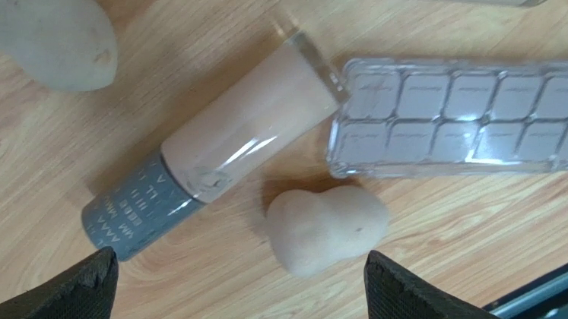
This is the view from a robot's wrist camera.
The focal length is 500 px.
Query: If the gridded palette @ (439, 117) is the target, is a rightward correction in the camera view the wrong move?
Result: no
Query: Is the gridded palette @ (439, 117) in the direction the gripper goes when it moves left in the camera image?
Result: no
